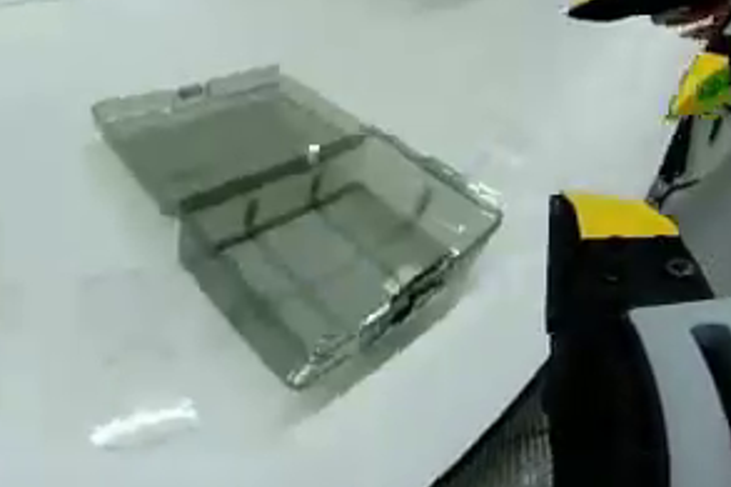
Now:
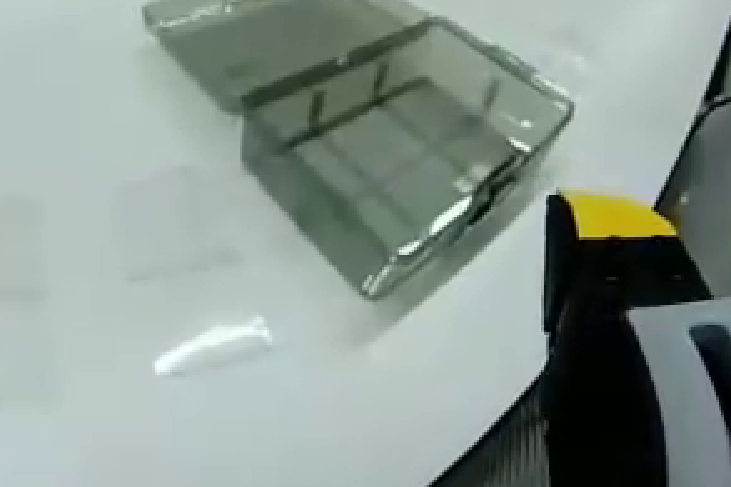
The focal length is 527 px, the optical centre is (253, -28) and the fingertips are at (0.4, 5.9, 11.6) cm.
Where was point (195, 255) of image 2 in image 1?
[132, 349]
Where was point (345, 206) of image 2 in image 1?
[267, 310]
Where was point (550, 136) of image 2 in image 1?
[478, 241]
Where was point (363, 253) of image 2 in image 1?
[286, 352]
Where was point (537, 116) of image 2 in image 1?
[468, 222]
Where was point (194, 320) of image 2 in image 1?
[128, 401]
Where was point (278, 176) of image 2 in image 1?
[212, 276]
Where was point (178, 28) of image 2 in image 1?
[125, 128]
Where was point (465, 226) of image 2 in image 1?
[386, 327]
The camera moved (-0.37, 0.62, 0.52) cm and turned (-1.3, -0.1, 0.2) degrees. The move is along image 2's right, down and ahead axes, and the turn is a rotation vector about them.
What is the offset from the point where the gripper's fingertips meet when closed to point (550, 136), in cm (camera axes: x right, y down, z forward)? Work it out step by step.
Same point in image 1: (478, 241)
Lens distortion: too large to triangulate
Estimated depth ≈ 23.4 cm
Right of the camera ≈ 15.5 cm
Down from the camera ≈ 8.5 cm
Offset = (right, down, depth) - fingertips = (15.5, 8.5, 23.4) - (0.4, 5.9, 11.6) = (15.1, 2.6, 11.8) cm
If I closed now, would that point be between the fingertips? no
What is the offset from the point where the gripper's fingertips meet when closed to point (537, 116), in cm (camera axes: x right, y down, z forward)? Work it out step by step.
Same point in image 1: (468, 222)
Lens distortion: too large to triangulate
Estimated depth ≈ 27.4 cm
Right of the camera ≈ 17.0 cm
Down from the camera ≈ 8.6 cm
Offset = (right, down, depth) - fingertips = (17.0, 8.6, 27.4) - (0.4, 5.9, 11.6) = (16.6, 2.7, 15.8) cm
If I closed now, would that point be between the fingertips? no
